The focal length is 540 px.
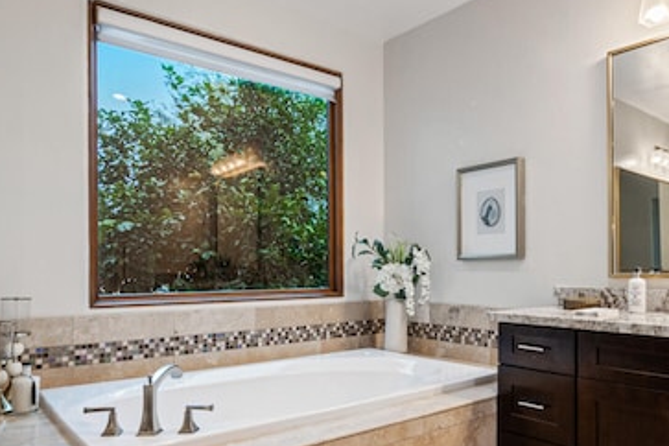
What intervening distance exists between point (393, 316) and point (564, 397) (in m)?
1.46

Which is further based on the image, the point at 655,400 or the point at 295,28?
the point at 295,28

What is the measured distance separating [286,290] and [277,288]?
0.20ft

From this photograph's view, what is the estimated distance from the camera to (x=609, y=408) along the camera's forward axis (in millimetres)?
1890

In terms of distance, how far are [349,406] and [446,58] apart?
231 cm

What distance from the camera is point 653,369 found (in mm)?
1777

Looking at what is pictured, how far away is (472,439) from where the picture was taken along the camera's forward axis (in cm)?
223

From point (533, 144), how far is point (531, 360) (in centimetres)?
124

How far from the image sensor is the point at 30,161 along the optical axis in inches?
103

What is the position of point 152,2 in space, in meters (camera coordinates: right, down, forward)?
(-0.90, -1.09, 3.01)

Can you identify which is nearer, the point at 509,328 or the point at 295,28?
the point at 509,328

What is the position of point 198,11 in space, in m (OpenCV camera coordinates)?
(-0.71, -1.11, 3.16)

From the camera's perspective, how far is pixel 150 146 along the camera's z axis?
3051 millimetres

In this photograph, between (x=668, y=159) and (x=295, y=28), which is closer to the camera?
(x=668, y=159)

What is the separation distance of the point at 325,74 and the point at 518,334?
214cm

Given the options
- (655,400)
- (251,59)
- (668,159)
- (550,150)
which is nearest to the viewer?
(655,400)

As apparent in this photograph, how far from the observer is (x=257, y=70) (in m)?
3.38

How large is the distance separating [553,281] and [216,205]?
75.6 inches

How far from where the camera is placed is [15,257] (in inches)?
99.7

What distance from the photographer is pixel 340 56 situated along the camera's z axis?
3730 mm

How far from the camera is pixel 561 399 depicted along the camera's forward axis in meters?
2.07

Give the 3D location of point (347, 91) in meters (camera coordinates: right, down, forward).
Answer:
(0.11, -0.86, 3.75)

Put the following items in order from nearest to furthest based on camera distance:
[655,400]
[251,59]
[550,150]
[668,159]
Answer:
[655,400], [668,159], [550,150], [251,59]
